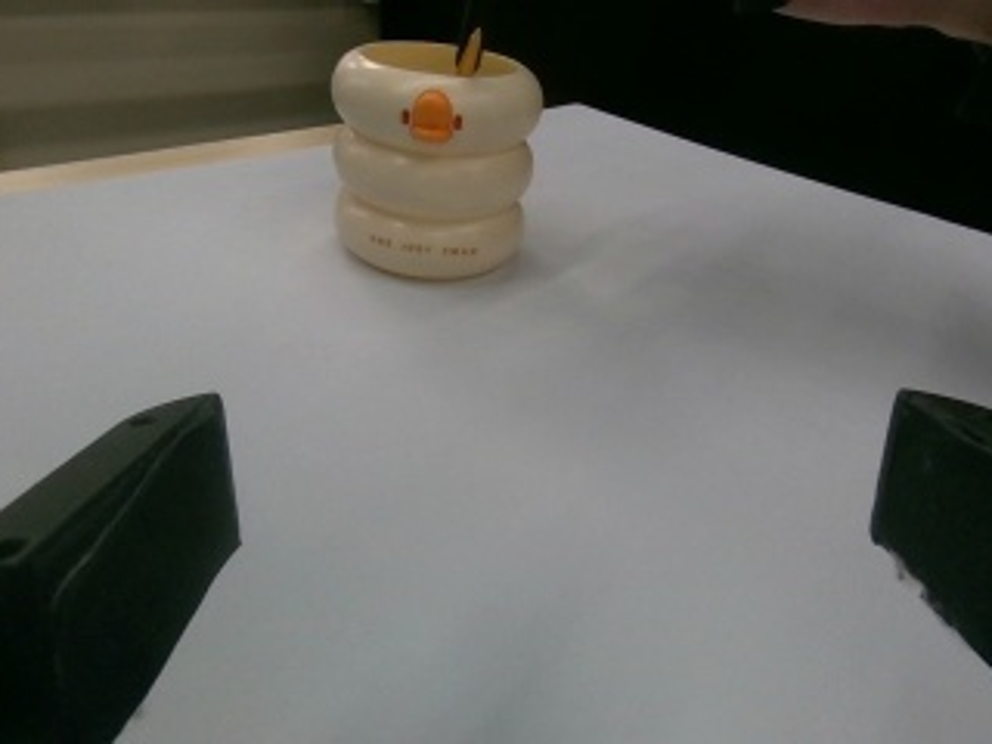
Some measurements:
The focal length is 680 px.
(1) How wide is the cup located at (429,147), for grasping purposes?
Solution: 96 millimetres
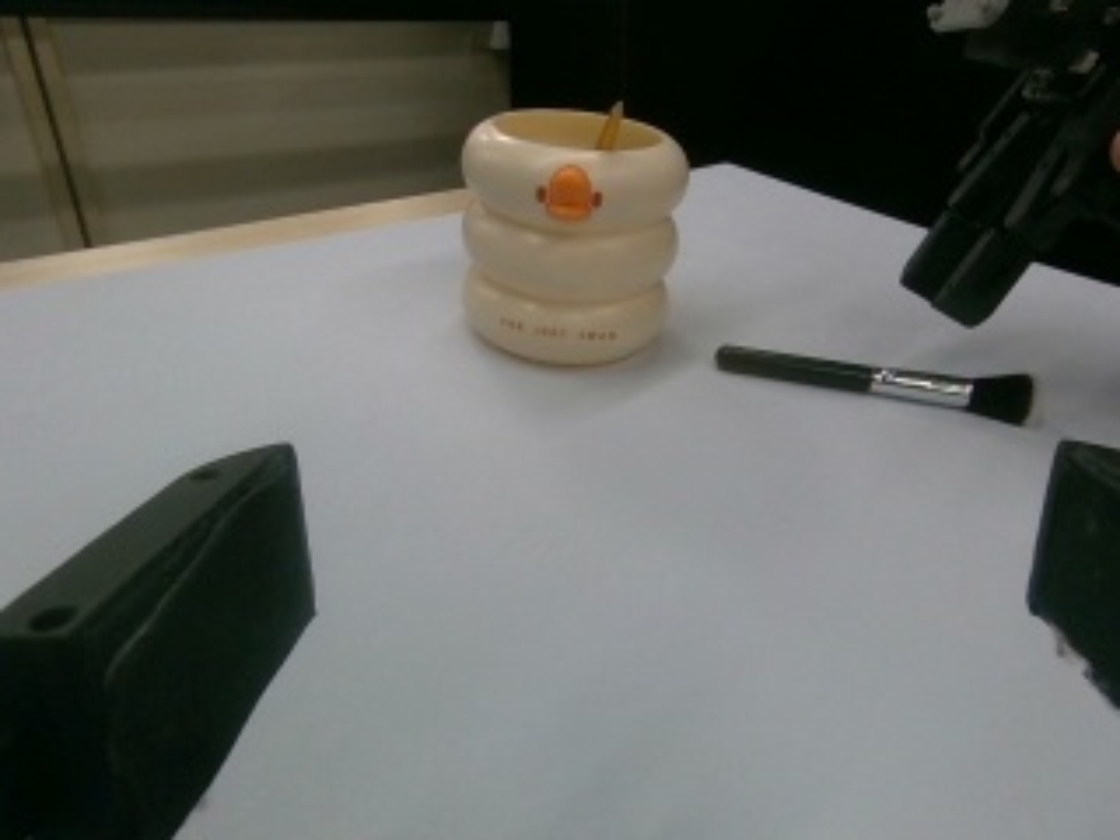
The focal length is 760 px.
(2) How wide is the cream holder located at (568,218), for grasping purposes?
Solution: 98 millimetres
